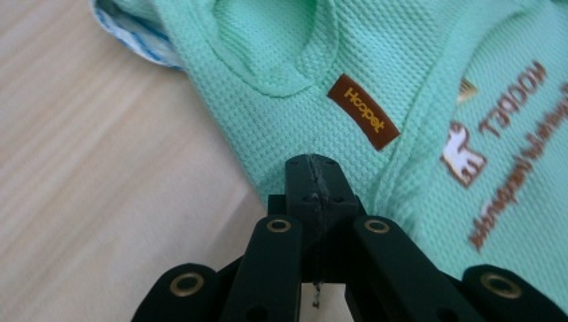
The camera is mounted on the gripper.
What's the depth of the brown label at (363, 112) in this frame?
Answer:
Approximately 10.4 cm.
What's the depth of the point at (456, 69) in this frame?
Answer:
Approximately 12.3 cm.
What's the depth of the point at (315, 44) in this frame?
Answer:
Approximately 11.7 cm.
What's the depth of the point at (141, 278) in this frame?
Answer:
Approximately 10.5 cm.
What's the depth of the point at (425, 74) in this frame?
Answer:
Approximately 11.3 cm.
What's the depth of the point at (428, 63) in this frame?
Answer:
Approximately 12.2 cm.
